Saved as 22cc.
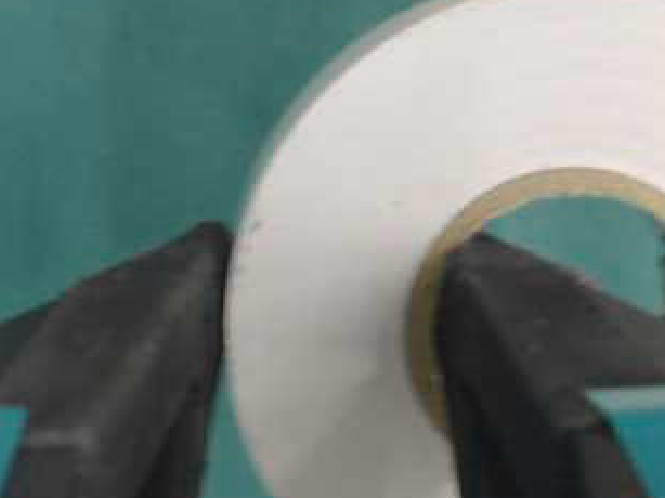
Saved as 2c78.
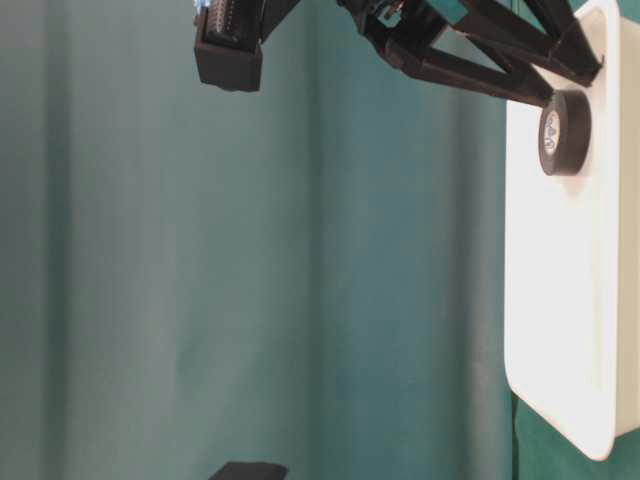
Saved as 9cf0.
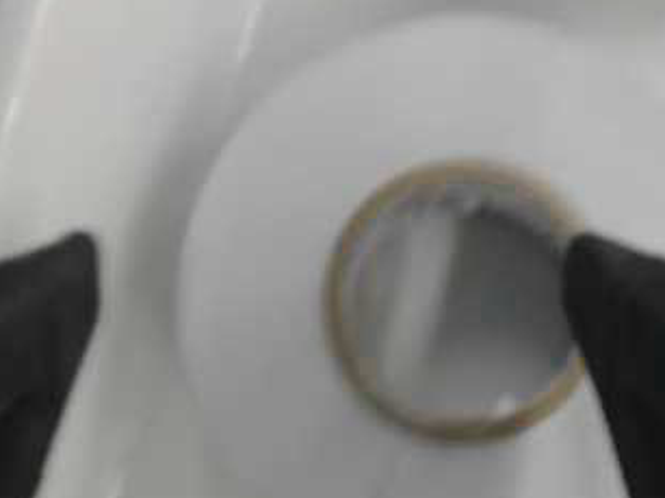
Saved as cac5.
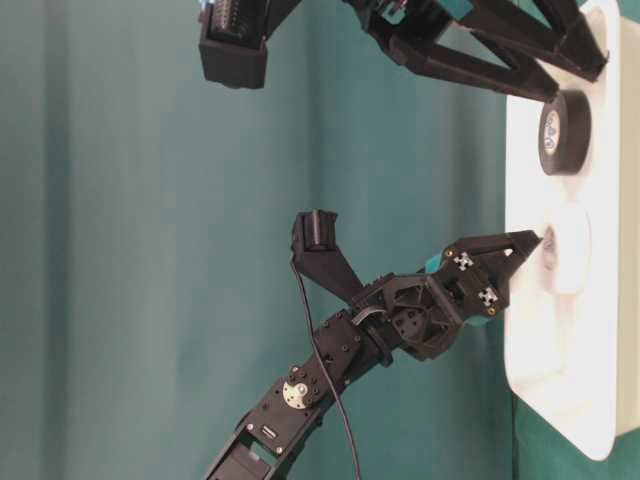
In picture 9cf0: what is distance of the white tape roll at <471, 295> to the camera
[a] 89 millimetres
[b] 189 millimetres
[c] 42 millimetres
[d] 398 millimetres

b

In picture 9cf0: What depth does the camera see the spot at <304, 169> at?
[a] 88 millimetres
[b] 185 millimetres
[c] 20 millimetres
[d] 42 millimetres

b

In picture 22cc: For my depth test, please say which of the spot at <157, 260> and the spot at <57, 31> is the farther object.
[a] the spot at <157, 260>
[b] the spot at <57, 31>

b

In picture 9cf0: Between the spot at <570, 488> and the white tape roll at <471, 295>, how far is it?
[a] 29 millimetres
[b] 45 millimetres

a

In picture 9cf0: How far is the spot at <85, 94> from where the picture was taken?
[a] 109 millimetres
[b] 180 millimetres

b

